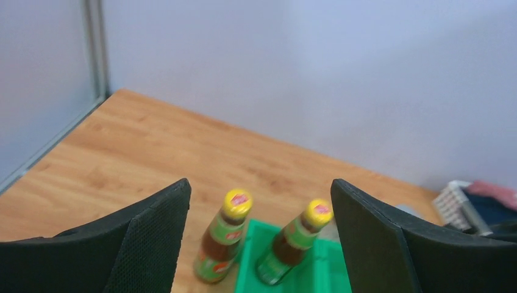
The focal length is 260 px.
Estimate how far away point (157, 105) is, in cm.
65.0
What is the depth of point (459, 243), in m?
0.06
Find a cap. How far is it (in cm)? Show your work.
Position in the image: (238, 204)
Opposite edges: (230, 217), (244, 190)
Apparent span = sqrt((244 - 230)^2 + (217 - 190)^2) = 30 px
True span ≈ 3.4 cm
Distance from the camera = focal length * true span / apparent span = 260 * 3.4 / 30 = 29.5 cm
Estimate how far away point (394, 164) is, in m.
0.71
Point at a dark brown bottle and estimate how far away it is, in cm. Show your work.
Position in the image: (282, 256)
Opposite edges: (282, 229), (305, 252)
Apparent span = sqrt((305 - 282)^2 + (252 - 229)^2) = 33 px
True span ≈ 4.2 cm
Distance from the camera = focal length * true span / apparent span = 260 * 4.2 / 33 = 33.1 cm
